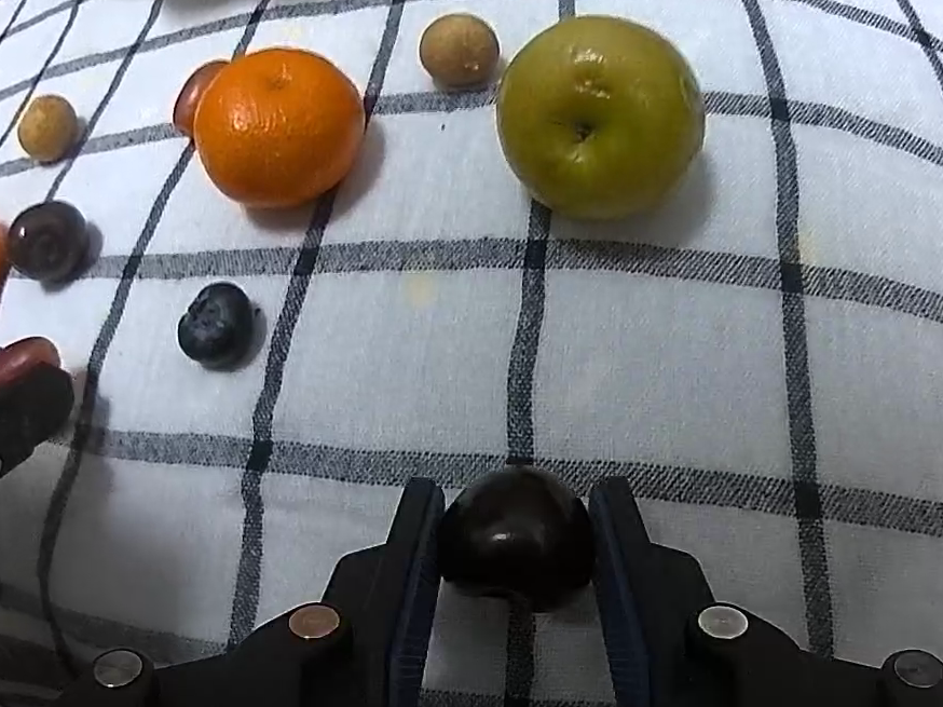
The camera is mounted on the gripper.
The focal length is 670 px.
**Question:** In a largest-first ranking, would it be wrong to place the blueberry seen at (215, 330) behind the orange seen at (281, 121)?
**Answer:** No

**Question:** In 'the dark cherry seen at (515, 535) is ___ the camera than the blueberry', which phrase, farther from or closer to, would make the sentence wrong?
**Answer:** Farther from

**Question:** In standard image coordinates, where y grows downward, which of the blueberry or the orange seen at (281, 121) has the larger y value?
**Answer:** The blueberry

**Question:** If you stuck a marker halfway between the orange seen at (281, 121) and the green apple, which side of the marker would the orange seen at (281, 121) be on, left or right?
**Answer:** Left

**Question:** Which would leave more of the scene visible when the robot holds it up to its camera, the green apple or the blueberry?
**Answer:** The blueberry

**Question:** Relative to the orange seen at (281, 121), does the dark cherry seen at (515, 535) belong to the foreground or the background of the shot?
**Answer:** The foreground

